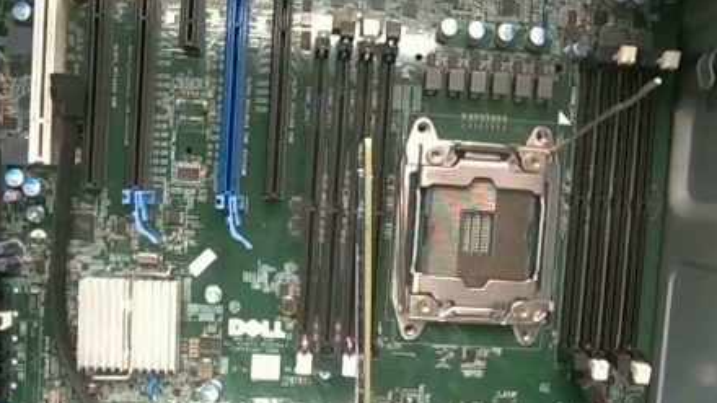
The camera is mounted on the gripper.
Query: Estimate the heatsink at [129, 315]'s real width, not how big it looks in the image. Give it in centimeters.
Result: 4.5
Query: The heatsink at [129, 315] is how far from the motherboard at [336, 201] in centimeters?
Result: 10.8
